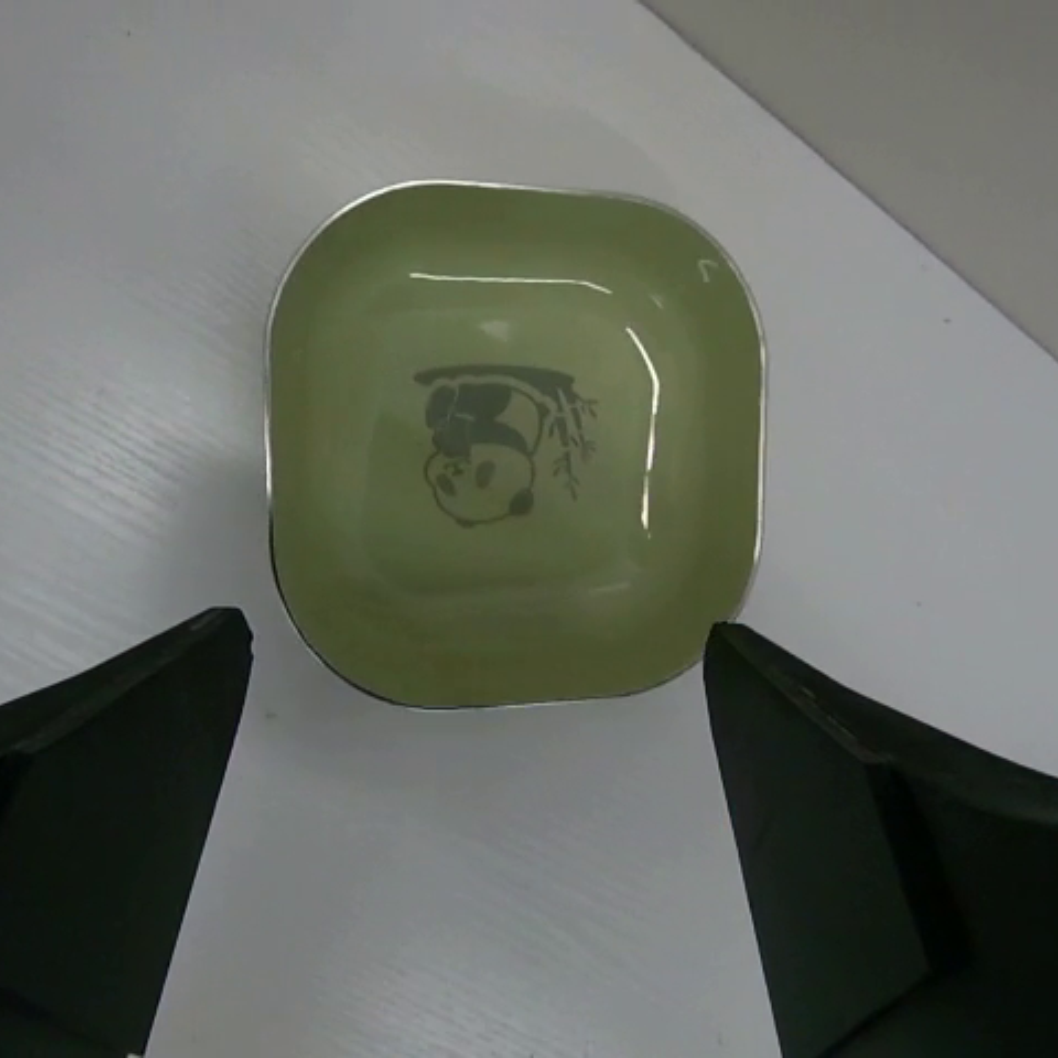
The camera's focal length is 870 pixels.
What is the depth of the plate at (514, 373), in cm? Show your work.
True span ≈ 15.5 cm
Opposite edges: (515, 188), (515, 702)
Apparent span = 702 - 188 = 514 px
Distance = focal length · true span / apparent span = 870 · 15.5 / 514 = 26.2 cm
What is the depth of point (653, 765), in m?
0.296
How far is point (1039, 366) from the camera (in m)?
0.318
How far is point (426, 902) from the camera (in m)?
0.281
